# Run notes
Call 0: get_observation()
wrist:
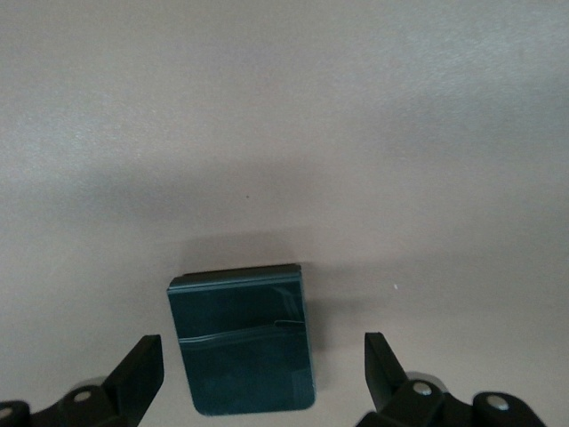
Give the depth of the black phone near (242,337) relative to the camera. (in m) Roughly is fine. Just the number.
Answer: 0.18
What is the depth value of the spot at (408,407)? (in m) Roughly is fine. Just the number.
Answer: 0.10
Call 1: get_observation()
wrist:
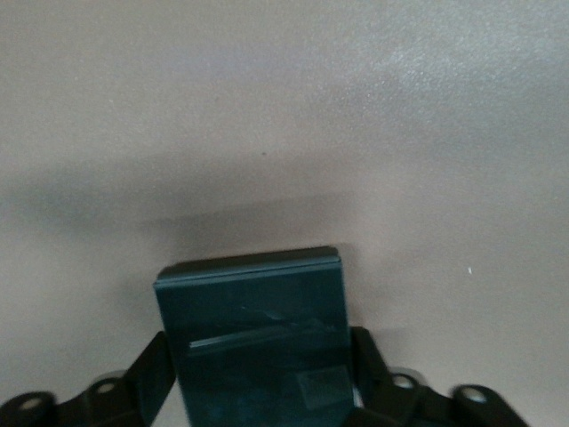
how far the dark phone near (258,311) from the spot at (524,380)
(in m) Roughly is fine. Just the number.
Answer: 0.12
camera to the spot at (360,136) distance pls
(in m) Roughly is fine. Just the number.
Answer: 0.13
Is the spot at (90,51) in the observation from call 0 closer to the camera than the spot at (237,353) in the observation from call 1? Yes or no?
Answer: No
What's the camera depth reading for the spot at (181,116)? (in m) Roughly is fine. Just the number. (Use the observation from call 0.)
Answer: 0.17
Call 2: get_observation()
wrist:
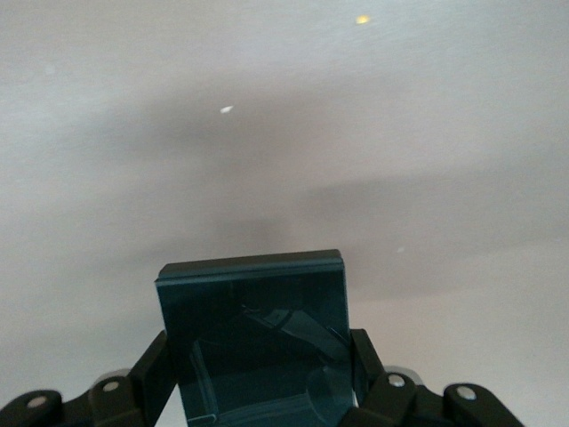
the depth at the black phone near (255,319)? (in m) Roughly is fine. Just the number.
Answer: 0.13
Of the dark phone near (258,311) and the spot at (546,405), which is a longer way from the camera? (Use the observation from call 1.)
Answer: spot at (546,405)
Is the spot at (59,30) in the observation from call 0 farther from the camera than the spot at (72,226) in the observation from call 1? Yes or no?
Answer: Yes
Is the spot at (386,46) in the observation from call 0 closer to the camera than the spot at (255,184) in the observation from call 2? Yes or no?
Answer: Yes
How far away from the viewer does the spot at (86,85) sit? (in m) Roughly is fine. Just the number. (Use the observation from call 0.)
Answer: 0.17
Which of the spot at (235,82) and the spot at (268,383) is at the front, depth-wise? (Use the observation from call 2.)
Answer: spot at (268,383)
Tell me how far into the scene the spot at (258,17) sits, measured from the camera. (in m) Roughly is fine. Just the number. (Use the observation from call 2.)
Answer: 0.17
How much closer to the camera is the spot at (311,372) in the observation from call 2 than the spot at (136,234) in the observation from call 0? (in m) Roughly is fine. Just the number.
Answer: 0.06
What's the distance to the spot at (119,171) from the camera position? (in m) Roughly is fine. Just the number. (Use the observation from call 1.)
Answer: 0.14
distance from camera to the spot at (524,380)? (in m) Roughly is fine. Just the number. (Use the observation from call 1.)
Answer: 0.15
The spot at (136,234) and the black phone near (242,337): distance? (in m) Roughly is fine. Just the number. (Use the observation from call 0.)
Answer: 0.08
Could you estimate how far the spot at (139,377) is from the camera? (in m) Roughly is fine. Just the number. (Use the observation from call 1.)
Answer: 0.12
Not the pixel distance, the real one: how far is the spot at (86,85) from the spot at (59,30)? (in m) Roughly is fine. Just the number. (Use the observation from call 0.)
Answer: 0.03
